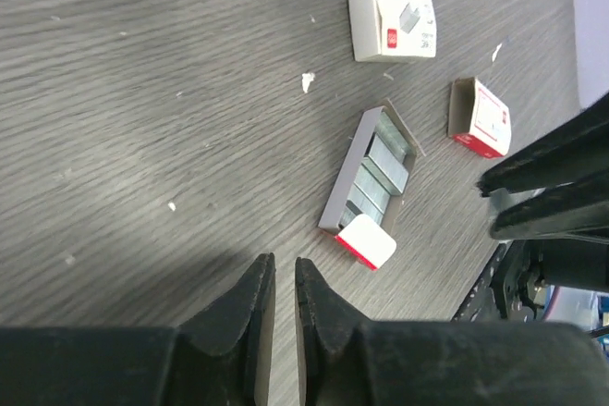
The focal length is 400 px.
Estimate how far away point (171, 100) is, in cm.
13.0
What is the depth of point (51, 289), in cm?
10.8
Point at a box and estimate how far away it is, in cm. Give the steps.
Location: (479, 114)
Endpoints: (479, 81), (479, 153)
Span in the image = 153 - 81 = 72 px
Physical span ~ 5.2 cm
Depth = focal length * physical span / span in the image = 400 * 5.2 / 72 = 28.9 cm
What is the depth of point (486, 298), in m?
0.330
